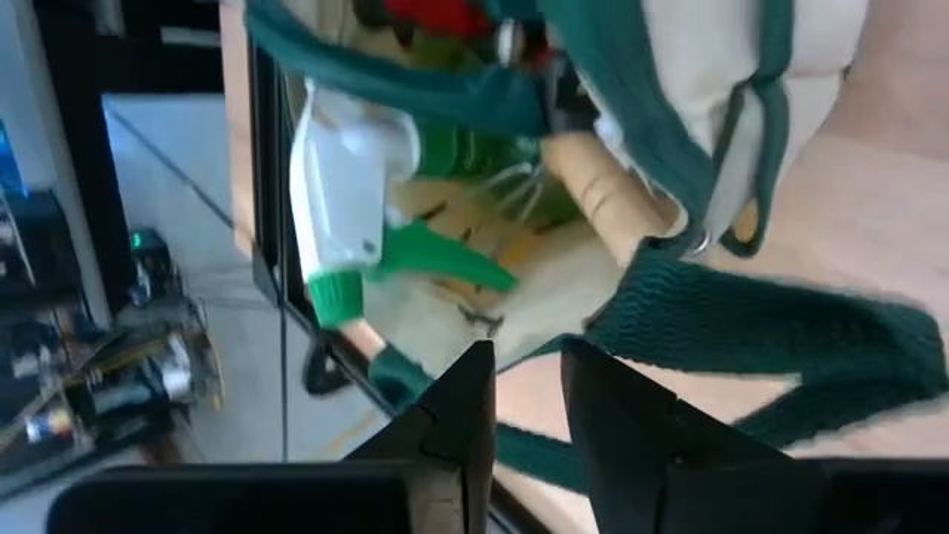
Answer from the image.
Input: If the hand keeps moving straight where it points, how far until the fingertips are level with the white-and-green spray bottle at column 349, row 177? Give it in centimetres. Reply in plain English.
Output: The axial distance from the jaws to the white-and-green spray bottle at column 349, row 177 is 5 centimetres.
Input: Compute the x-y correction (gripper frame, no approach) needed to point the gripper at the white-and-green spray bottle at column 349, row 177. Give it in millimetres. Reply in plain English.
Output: In the gripper frame, pointing the fingers straight at the white-and-green spray bottle at column 349, row 177 calls for a shift of 49 millimetres left and 33 millimetres up.
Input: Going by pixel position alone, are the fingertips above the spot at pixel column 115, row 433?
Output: Yes.
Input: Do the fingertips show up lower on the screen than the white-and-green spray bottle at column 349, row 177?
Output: Yes.
